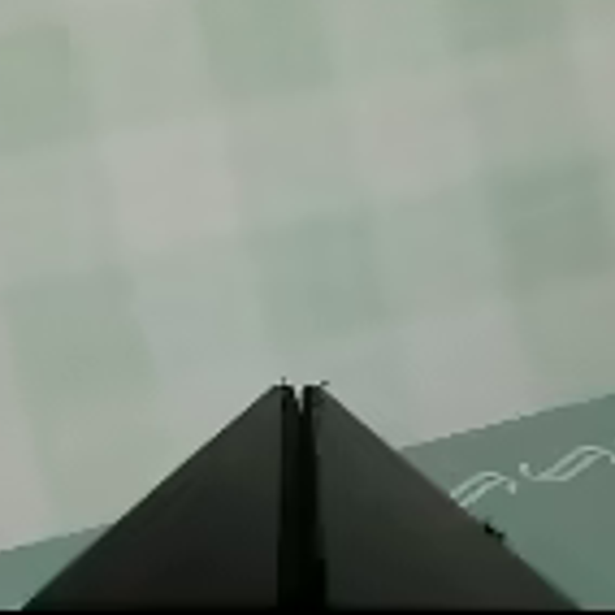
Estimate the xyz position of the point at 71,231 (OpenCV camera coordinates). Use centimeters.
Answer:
(-7.4, -2.4, 32.5)

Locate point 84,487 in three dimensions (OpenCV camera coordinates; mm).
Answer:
(-69, 56, 325)

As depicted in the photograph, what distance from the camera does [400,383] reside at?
1.101 ft

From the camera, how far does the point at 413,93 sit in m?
0.34

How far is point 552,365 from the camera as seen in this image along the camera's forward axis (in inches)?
13.41

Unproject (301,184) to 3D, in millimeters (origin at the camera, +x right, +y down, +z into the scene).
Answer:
(-2, -40, 333)

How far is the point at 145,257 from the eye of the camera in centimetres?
32.8

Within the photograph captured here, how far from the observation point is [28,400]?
32.4cm

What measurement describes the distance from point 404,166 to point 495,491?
109 millimetres

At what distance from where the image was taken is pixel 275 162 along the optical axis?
332 millimetres

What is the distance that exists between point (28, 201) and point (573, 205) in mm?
176

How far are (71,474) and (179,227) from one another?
84 mm

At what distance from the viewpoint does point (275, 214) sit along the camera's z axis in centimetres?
33.2

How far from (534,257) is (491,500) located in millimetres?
80

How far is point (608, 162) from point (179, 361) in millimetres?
155

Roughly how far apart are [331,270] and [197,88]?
0.236ft

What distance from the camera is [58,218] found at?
0.32 meters

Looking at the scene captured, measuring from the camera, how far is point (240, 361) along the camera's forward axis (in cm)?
33.1
